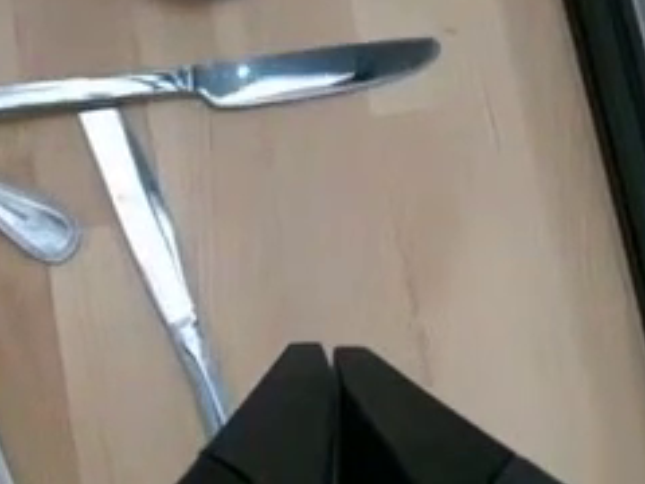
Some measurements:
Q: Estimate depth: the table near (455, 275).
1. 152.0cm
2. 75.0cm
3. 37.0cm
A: 3
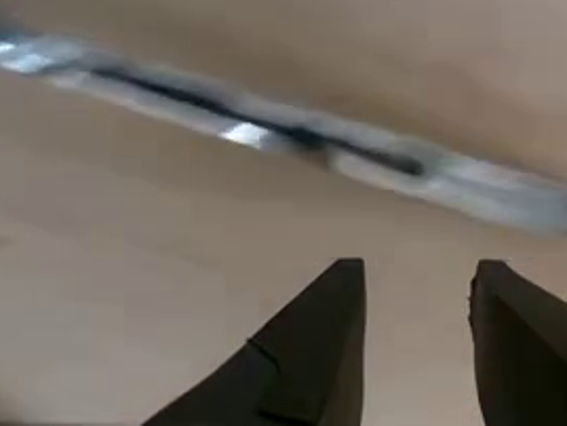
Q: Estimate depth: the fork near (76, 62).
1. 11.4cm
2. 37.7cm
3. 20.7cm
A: 1
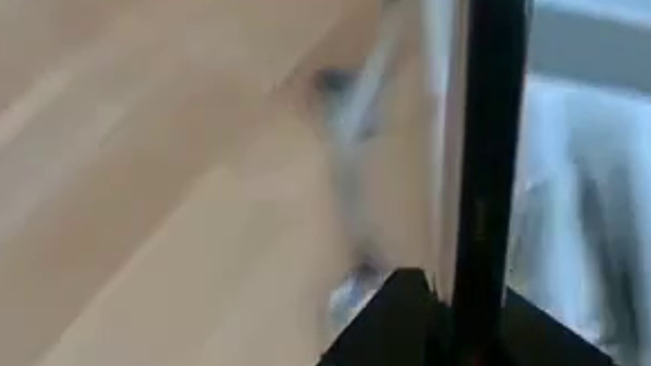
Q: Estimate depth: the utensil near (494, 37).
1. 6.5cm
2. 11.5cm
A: 1
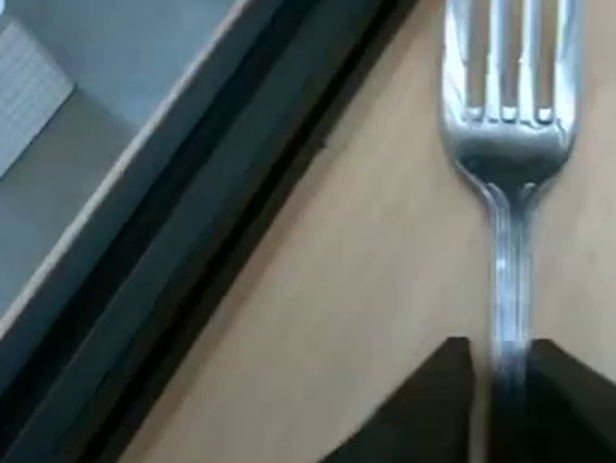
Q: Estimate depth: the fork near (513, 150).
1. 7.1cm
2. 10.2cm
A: 2
